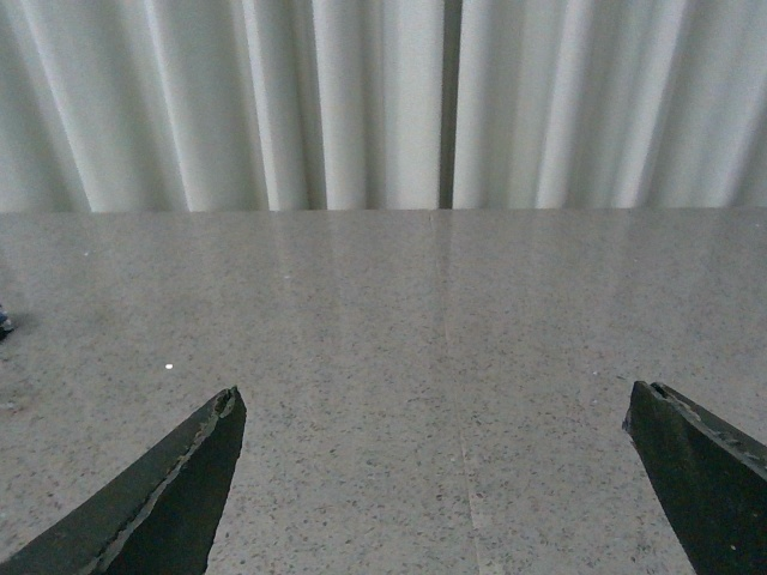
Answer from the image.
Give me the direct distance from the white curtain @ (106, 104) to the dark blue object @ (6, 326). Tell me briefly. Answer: About 14.0 in apart.
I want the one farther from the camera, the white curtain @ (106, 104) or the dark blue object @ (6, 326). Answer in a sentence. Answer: The white curtain is more distant.
